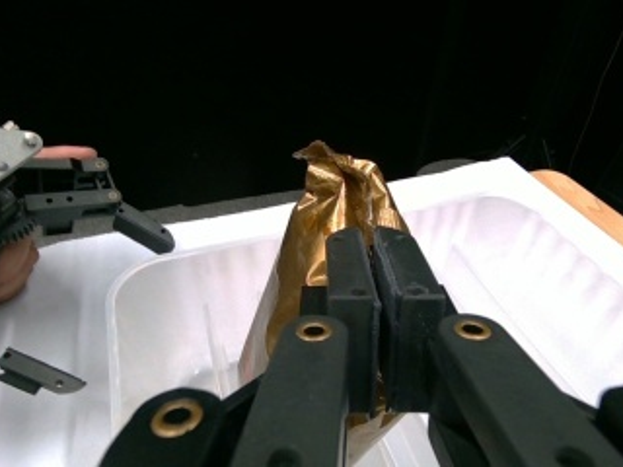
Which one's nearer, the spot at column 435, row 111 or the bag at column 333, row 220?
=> The bag at column 333, row 220
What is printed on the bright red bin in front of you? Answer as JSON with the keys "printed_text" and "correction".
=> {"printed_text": null, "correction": "The bin in front of you is white or clear, not red, and no printing is visible on it."}
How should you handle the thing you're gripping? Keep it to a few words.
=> Grip gently; avoid tearing it
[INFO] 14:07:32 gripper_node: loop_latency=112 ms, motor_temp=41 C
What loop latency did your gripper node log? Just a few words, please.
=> 112 ms
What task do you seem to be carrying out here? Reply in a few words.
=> Picking up or placing a bag
